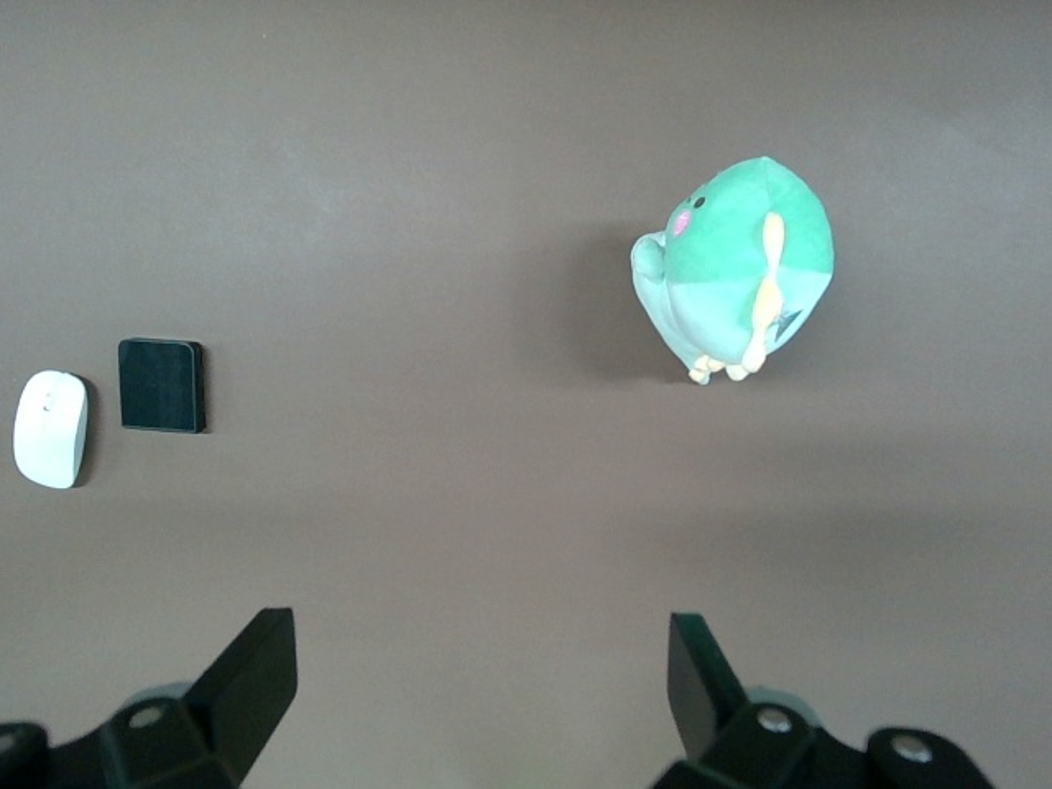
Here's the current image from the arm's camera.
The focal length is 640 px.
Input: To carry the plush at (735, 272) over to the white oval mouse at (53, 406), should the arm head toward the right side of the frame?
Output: no
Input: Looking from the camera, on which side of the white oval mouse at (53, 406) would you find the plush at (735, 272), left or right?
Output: right
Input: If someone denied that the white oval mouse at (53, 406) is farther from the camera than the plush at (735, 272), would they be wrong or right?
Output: wrong
